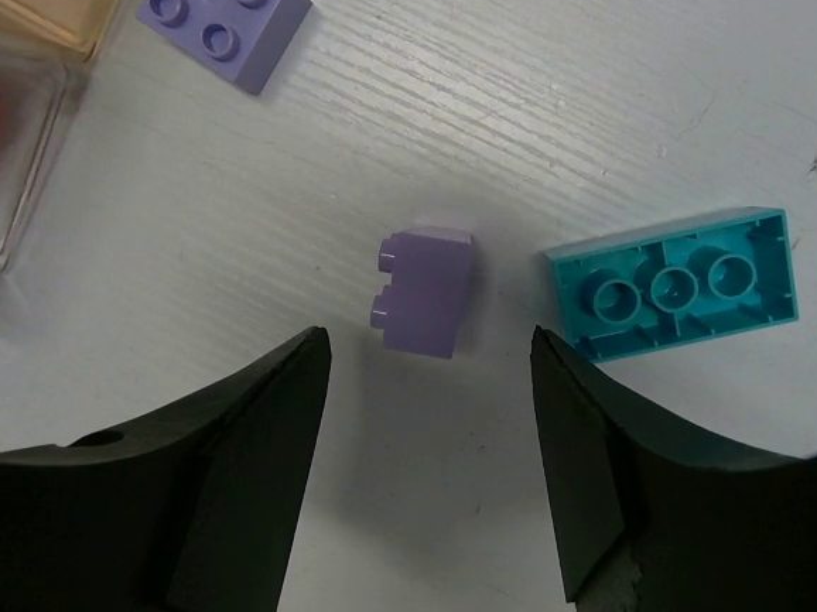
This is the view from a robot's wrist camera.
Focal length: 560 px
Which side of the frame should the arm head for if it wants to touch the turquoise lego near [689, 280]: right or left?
Right
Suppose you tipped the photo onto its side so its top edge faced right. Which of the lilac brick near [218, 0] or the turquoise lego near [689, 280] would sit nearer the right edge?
The lilac brick
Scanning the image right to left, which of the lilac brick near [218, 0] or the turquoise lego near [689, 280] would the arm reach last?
The lilac brick
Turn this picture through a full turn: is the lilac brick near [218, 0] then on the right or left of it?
Left
